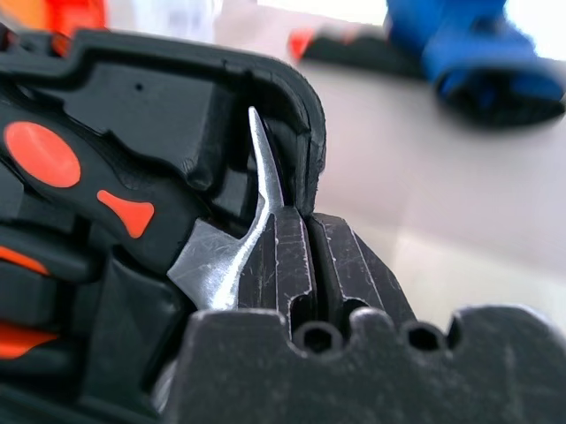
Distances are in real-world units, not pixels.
| spatial distance point (447, 25) to point (262, 106) | 0.30 m |
| deeper of point (262, 106) and point (402, 94) | point (402, 94) |
| camera depth of point (508, 225) | 0.24 m |
| point (447, 25) z distance from camera | 0.31 m |
